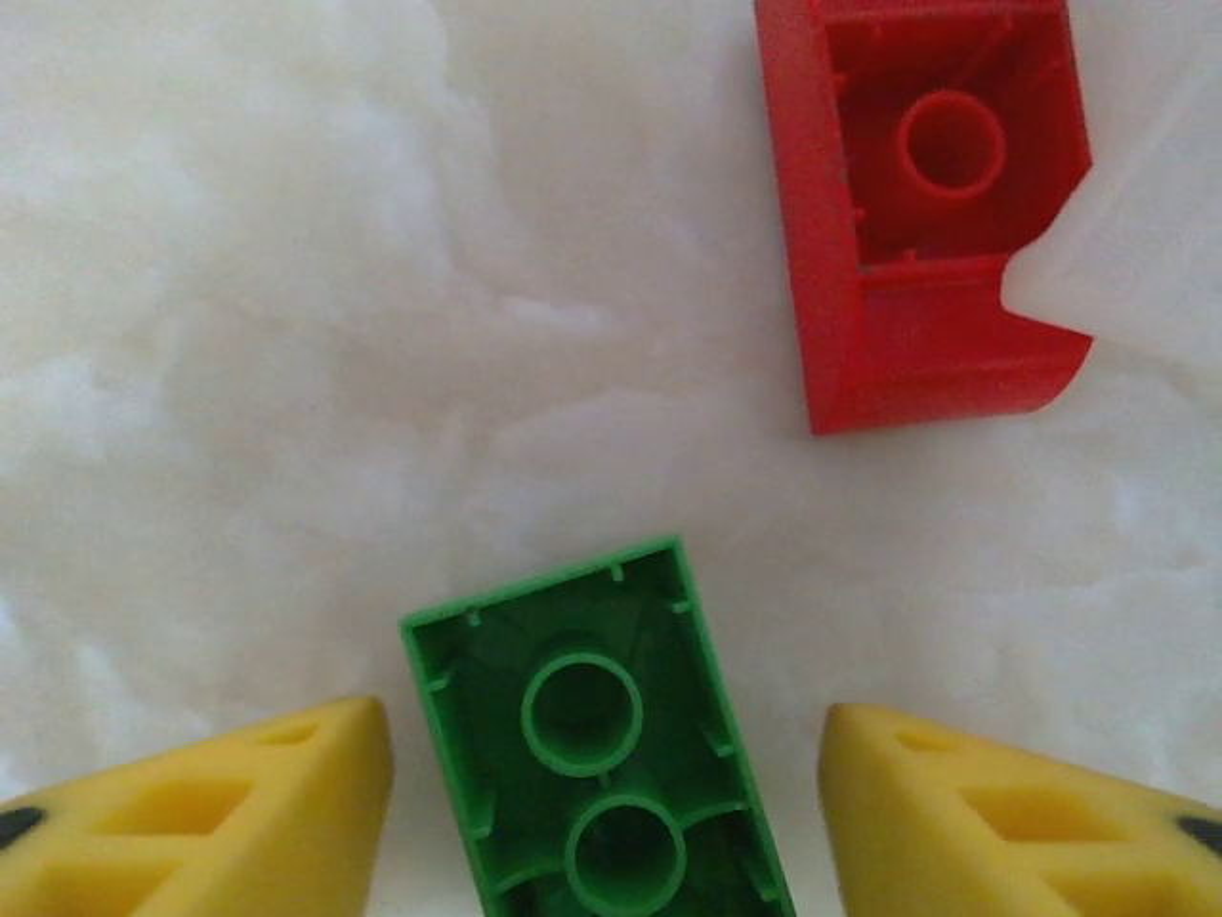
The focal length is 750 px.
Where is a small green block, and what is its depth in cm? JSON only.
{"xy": [604, 797], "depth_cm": 8.0}
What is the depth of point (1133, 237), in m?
0.072
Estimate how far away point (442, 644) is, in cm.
8.7
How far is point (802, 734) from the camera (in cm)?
10.4
